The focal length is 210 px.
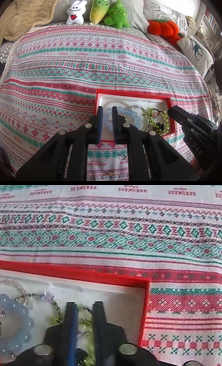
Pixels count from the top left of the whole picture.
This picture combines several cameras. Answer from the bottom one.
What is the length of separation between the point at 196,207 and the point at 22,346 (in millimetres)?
263

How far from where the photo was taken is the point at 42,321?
0.570 ft

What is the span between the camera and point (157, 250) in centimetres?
22.8

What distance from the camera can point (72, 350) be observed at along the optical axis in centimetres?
8.3

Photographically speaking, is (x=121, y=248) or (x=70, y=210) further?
(x=70, y=210)

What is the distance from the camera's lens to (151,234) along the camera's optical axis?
0.248 m

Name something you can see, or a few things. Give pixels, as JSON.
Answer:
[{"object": "pale blue bead bracelet", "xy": [19, 311]}]

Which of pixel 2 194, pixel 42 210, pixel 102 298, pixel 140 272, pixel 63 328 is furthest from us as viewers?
pixel 2 194

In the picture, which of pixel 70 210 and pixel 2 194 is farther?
pixel 2 194

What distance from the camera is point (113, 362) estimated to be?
0.078m

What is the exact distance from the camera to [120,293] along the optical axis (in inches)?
6.80

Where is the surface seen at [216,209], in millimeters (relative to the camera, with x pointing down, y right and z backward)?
(-86, 148, -260)

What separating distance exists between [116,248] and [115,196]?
0.097 m

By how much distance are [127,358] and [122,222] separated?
205 mm

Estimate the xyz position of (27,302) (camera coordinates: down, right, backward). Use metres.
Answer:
(0.025, -0.074, -0.182)

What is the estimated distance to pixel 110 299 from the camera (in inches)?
6.81

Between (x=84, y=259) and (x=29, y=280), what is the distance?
64mm

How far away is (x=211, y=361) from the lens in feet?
0.548
